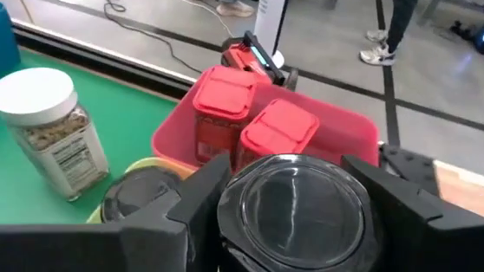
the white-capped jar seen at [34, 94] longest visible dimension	10.9 centimetres.
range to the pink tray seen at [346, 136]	29.8 centimetres.
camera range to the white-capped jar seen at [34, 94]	18.3 centimetres.
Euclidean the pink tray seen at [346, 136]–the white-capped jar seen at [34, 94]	26.8 centimetres.
